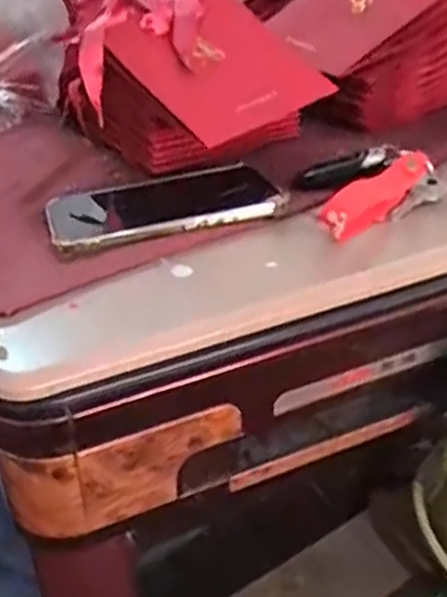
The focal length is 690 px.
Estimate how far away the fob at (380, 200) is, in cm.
45.7
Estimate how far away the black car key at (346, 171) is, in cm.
50.2
